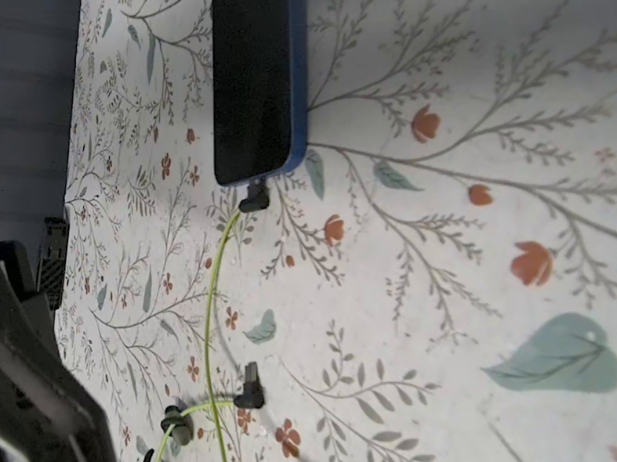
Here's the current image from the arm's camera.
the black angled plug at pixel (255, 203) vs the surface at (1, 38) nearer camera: The black angled plug at pixel (255, 203).
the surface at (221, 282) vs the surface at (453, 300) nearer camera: The surface at (453, 300).
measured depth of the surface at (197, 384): 31.9 centimetres.
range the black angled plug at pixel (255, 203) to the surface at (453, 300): 10.9 centimetres.
